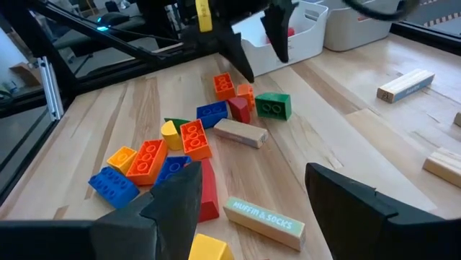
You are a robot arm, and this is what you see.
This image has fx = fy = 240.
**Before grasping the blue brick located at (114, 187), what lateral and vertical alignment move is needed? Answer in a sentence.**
You'd go 154 millimeters left and 104 millimeters down.

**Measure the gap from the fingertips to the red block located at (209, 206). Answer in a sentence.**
Distance is 135 millimeters.

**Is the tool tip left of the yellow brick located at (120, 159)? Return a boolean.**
False

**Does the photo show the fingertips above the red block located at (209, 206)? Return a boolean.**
True.

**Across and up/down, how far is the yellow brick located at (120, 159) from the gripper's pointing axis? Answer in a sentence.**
Move the gripper 165 millimeters left and 92 millimeters down.

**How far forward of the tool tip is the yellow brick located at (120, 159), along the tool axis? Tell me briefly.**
188 millimeters along the approach axis.

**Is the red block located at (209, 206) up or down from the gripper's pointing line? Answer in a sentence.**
For pointing at the red block located at (209, 206), the required vertical shift in the gripper's own frame is down.

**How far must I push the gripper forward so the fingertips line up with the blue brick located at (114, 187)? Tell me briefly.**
Close to 141 millimeters.

